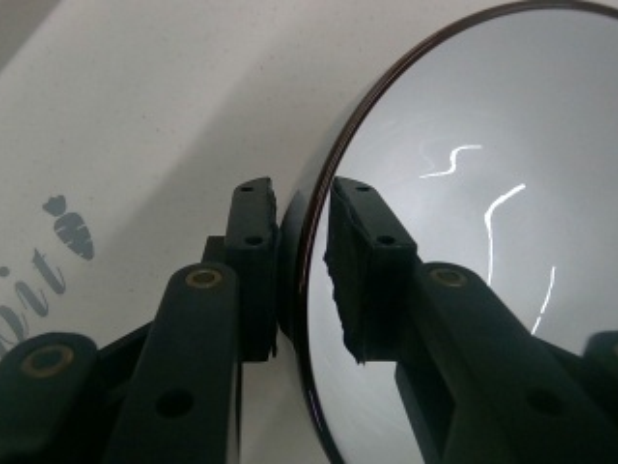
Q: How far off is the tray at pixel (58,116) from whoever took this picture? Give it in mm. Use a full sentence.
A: From the lens, the tray at pixel (58,116) is about 113 mm away.
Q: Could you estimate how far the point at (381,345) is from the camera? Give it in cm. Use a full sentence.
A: The z-distance from the camera to the point at (381,345) is 8.2 cm.
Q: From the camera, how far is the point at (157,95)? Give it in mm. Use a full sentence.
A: In this image, the depth of the point at (157,95) is roughly 122 mm.
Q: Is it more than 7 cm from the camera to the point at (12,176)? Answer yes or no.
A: yes
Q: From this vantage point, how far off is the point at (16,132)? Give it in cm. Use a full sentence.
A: The camera is separated from the point at (16,132) by 10.9 cm.
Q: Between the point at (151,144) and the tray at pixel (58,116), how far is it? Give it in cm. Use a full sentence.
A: The direct distance between the tray at pixel (58,116) and the point at (151,144) works out to 2.6 cm.
